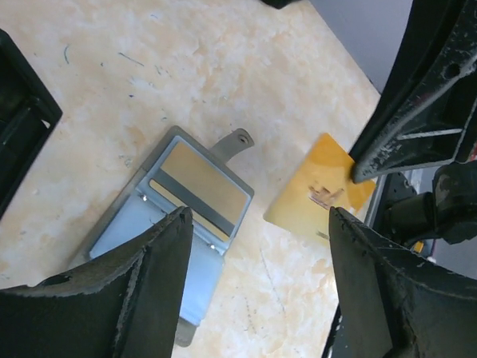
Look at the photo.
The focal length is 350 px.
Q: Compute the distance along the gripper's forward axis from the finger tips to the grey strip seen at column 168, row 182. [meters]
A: 0.096 meters.
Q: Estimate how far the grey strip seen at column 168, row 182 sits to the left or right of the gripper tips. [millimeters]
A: Left: 76 millimeters.
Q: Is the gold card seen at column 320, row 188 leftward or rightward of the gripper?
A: Right.
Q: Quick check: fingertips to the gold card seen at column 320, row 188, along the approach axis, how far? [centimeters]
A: 3.1 centimeters.
